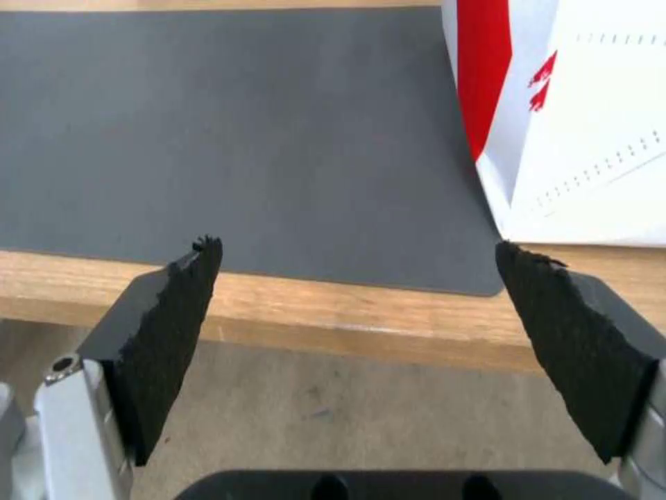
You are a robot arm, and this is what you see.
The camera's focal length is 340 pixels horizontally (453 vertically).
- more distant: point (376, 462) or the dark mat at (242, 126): point (376, 462)
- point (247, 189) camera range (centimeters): 25
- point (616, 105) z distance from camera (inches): 6
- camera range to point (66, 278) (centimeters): 22
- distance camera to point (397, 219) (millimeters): 229
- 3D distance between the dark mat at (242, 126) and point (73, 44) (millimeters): 297
